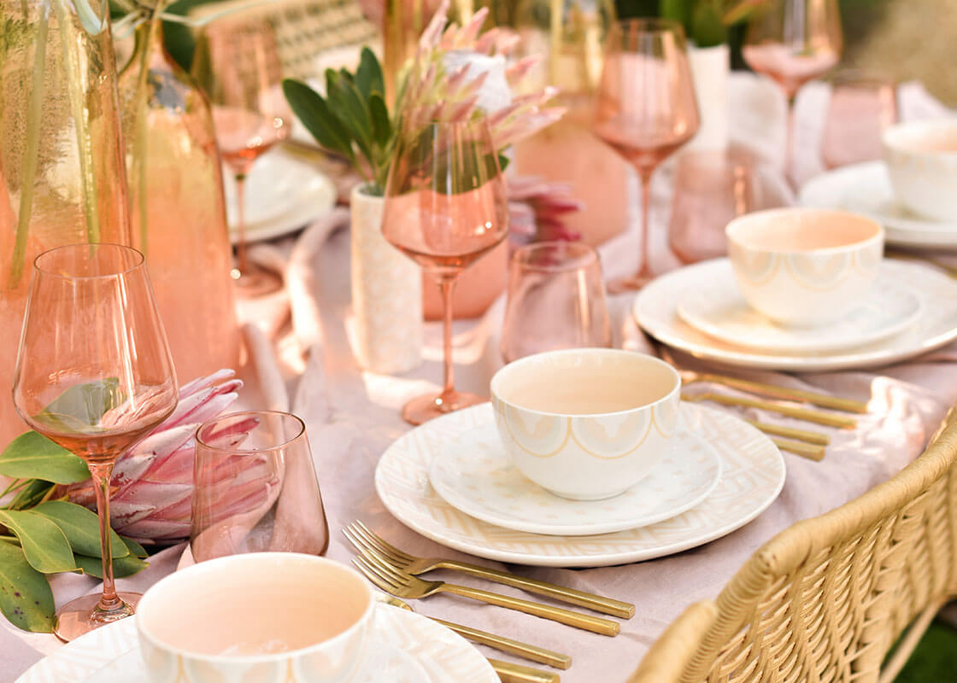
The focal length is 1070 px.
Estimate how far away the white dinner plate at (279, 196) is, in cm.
128.6
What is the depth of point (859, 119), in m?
1.366
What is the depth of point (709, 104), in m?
1.374
